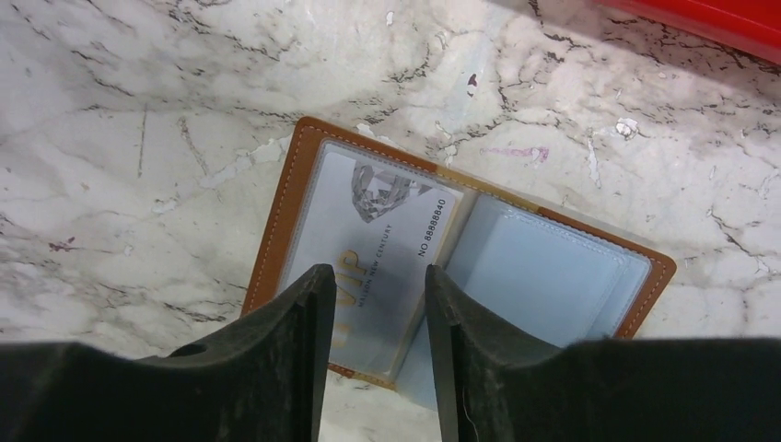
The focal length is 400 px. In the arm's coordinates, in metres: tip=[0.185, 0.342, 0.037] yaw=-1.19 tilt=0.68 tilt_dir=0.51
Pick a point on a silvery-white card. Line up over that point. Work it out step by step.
Silvery-white card: at (382, 241)
Where the gripper would land: (384, 261)
Error right in the picture ≈ 0.000 m
Error up in the picture ≈ 0.009 m
Picture right, in the arm's axes = (cos(yaw), sin(yaw)) = (cos(-1.19), sin(-1.19)) = (0.372, -0.928)
Picture up, in the arm's axes = (-sin(yaw), cos(yaw)) = (0.928, 0.372)
Move = error right * picture right + error up * picture up = 0.000 * (0.372, -0.928) + 0.009 * (0.928, 0.372) = (0.008, 0.003) m
Goal = tip + move = (0.185, 0.342) + (0.008, 0.003) = (0.193, 0.345) m
Distance to move = sqrt(0.008^2 + 0.003^2) = 0.009 m
Lined up to begin with (within 0.02 m)? 0.009 < 0.02, so yes
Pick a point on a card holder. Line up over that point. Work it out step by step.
Card holder: at (287, 207)
Where the gripper would land: (384, 261)
Error right in the picture ≈ -0.041 m
Error up in the picture ≈ 0.022 m
Picture right, in the arm's axes = (cos(yaw), sin(yaw)) = (cos(-1.19), sin(-1.19)) = (0.372, -0.928)
Picture up, in the arm's axes = (-sin(yaw), cos(yaw)) = (0.928, 0.372)
Move = error right * picture right + error up * picture up = -0.041 * (0.372, -0.928) + 0.022 * (0.928, 0.372) = (0.005, 0.046) m
Goal = tip + move = (0.185, 0.342) + (0.005, 0.046) = (0.190, 0.388) m
Distance to move = sqrt(0.005^2 + 0.046^2) = 0.046 m
Lined up to begin with (within 0.02 m)? 0.046 >= 0.02, so no
